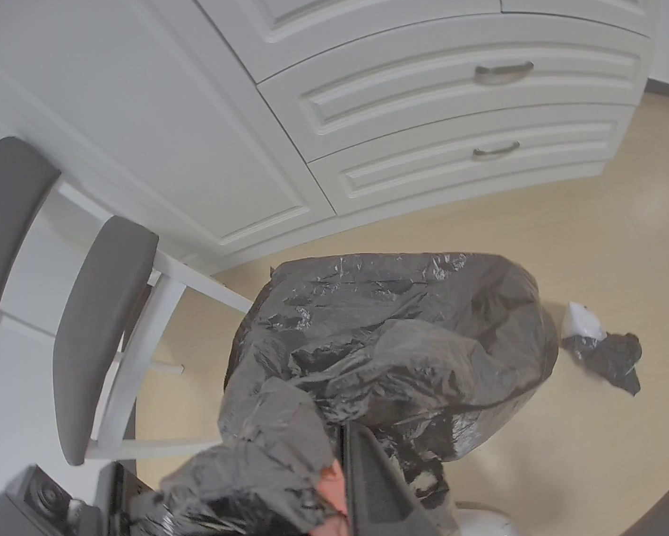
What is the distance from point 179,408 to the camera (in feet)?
2.185

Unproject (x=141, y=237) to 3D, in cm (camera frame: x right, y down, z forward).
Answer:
(-26.2, -4.9, 28.2)

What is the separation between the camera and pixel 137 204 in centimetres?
50.7

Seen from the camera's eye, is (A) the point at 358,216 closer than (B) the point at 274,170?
No

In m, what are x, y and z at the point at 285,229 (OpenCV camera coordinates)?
(-0.136, -0.109, 0.672)

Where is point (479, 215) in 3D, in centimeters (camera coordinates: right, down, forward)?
(37.6, -14.6, 58.0)

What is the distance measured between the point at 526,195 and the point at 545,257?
188mm

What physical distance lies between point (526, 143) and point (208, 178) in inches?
27.76

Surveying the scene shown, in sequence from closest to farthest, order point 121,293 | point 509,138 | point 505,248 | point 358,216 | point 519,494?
point 121,293 < point 519,494 < point 509,138 < point 505,248 < point 358,216

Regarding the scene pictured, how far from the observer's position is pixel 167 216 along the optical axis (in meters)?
0.567

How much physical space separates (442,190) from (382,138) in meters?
0.230

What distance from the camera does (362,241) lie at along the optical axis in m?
0.675

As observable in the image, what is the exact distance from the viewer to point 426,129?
0.432 meters

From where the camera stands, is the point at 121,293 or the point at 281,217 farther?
the point at 281,217

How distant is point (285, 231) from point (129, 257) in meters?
0.441

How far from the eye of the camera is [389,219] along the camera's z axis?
673mm

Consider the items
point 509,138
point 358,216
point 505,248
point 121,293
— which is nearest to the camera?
point 121,293

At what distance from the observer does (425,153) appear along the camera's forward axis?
0.485 metres

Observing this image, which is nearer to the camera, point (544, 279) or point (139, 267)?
point (139, 267)

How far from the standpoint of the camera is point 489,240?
0.541 metres

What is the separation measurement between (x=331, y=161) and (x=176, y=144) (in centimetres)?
31.1

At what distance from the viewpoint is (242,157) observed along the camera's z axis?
46.2 centimetres
